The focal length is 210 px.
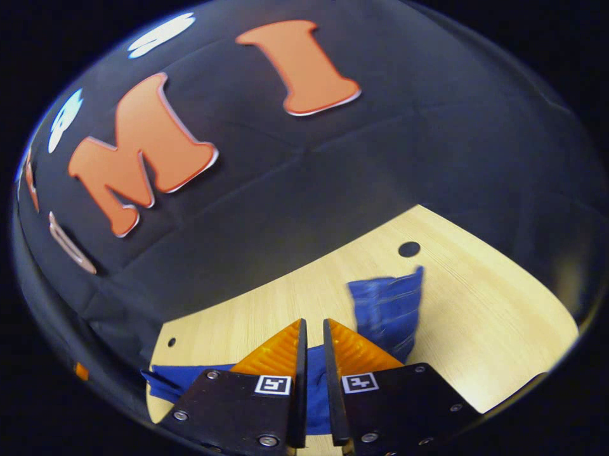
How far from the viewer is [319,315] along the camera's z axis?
1.243ft

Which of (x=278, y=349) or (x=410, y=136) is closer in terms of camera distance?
(x=278, y=349)

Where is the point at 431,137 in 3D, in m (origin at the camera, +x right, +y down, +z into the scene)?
(0.301, -0.248, 0.368)

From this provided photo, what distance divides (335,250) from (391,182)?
0.828ft

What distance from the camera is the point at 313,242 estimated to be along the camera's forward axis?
502mm

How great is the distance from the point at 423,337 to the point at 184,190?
52.2 cm

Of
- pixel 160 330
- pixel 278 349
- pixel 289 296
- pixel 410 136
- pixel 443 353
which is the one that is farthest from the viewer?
pixel 160 330

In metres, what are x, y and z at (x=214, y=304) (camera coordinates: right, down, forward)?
(-0.300, 0.286, 0.574)

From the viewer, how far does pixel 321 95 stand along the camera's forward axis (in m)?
0.293

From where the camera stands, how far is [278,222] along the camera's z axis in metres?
0.442

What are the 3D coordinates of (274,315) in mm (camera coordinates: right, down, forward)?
(-72, 234, 435)

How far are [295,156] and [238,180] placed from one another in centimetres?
12.0

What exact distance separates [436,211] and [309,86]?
0.508 metres

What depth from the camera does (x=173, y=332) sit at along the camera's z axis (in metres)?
0.534

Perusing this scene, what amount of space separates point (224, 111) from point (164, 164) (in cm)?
16.0

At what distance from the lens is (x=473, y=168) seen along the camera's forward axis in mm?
402

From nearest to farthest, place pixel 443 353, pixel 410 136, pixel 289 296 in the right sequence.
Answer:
1. pixel 443 353
2. pixel 410 136
3. pixel 289 296

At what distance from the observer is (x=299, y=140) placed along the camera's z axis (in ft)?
1.118

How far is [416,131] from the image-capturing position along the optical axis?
14.12 inches

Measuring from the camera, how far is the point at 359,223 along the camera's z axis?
0.497 m

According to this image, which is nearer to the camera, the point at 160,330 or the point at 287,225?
the point at 287,225

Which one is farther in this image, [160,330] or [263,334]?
[160,330]

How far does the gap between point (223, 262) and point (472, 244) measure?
60.0cm
